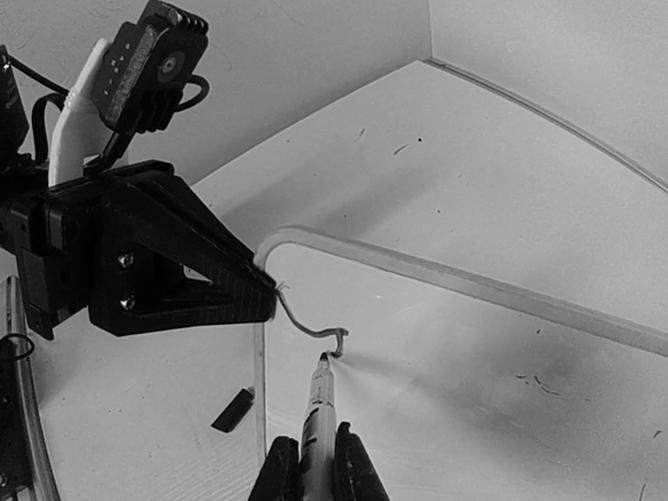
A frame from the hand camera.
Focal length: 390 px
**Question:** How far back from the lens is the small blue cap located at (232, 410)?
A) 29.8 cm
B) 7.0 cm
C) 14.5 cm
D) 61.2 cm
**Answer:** A

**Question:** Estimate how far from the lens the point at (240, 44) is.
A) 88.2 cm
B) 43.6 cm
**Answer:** B

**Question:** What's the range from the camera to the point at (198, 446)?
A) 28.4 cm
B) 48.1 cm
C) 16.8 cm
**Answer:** A

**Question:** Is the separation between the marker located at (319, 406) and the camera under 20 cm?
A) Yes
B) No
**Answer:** A

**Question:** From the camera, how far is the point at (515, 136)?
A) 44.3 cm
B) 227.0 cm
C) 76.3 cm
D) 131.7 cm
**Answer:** A

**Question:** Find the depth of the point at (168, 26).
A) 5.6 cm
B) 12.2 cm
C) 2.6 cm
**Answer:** B

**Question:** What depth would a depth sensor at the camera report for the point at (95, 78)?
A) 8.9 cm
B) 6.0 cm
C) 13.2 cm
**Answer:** C

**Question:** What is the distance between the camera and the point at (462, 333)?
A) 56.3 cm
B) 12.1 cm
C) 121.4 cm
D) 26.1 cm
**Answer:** B

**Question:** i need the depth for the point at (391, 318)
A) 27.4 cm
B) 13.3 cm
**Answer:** B

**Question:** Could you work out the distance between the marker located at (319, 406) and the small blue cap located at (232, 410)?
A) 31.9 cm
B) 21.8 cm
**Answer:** B

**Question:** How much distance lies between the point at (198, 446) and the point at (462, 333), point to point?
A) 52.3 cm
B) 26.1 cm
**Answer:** B

